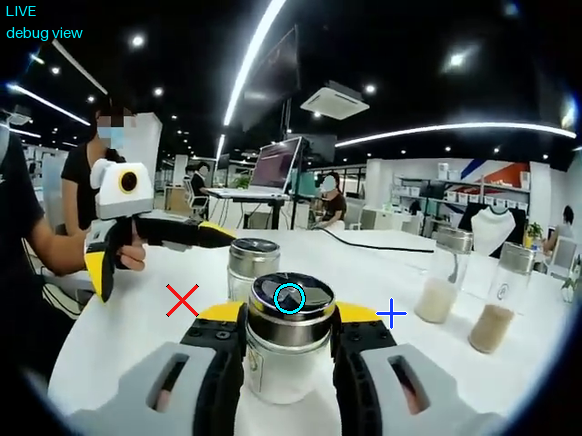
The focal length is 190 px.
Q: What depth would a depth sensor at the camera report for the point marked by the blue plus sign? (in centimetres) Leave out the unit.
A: 20
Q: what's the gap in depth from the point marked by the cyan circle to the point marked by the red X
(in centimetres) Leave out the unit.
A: 10
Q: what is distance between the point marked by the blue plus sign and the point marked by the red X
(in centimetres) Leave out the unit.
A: 26
